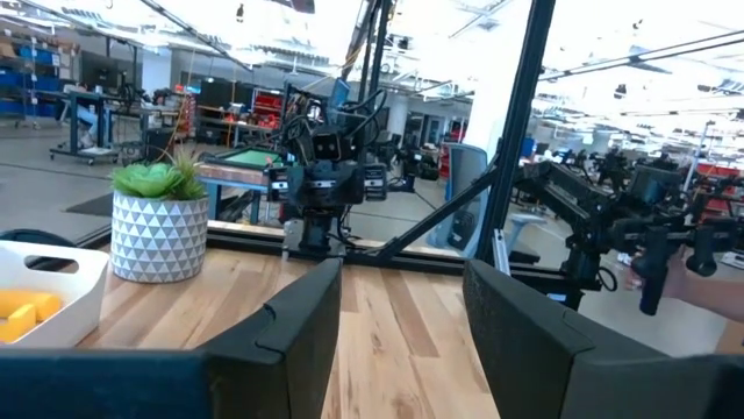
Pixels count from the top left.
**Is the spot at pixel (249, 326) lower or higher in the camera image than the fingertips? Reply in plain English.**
The spot at pixel (249, 326) is lower in the camera image.

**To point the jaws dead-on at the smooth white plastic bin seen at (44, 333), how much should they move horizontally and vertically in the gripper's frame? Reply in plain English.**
Depth aside, aligning with the smooth white plastic bin needs a move of 311 millimeters to the left and 163 millimeters down.

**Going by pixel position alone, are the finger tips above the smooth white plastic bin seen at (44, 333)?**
Yes.

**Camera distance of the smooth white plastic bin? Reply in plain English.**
The range from the camera to the smooth white plastic bin is 339 millimeters.

